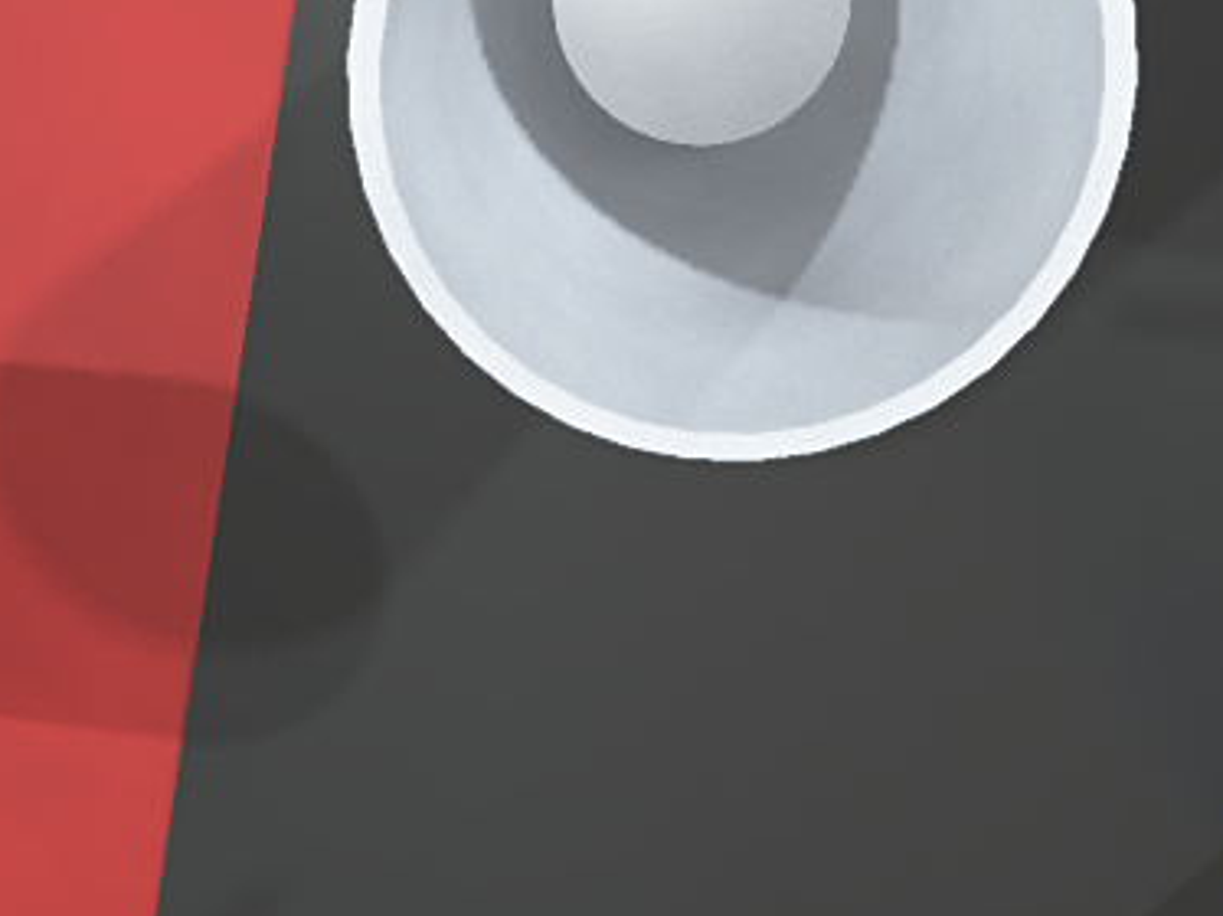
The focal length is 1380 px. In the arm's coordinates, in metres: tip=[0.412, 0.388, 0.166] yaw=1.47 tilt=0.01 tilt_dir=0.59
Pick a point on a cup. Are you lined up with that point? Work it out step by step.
Cup: at (743, 67)
Where the gripper would land: (652, 255)
Gap right in the picture ≈ 0.015 m
Gap up in the picture ≈ 0.035 m
Picture right, in the arm's axes = (cos(yaw), sin(yaw)) = (cos(1.47), sin(1.47)) = (0.101, 0.995)
Picture up, in the arm's axes = (-sin(yaw), cos(yaw)) = (-0.995, 0.101)
Move = gap right × picture right + gap up × picture up = 0.015 × (0.101, 0.995) + 0.035 × (-0.995, 0.101) = (-0.033, 0.018) m
Goal = tip + move = (0.412, 0.388) + (-0.033, 0.018) = (0.379, 0.406) m
Length of the move = √((-0.033)² + 0.018²) = 0.038 m
Lined up (within 0.02 m)? 0.038 ≥ 0.02, so no
